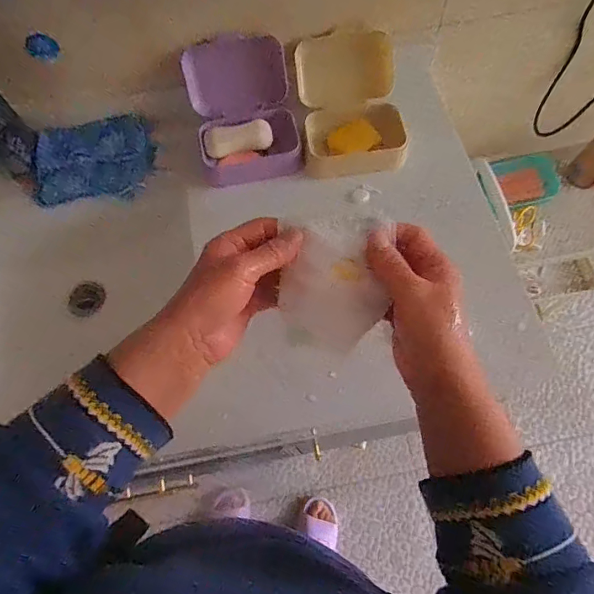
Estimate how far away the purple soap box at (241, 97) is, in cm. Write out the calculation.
Endpoints: (229, 33), (258, 181)
Physical size: about 19.9 cm
Size in pixels = sqrt((258 - 229)^2 + (181 - 33)^2) = 151 px
Focal length: about 420 px
Depth = focal length * physical size / size in pixels = 420 * 19.9 / 151 = 55.4 cm
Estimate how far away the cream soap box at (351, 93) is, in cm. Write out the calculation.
Endpoints: (348, 29), (348, 175)
Physical size: about 19.8 cm
Size in pixels = 175 - 29 = 146 px
Depth = focal length * physical size / size in pixels = 420 * 19.8 / 146 = 57.0 cm
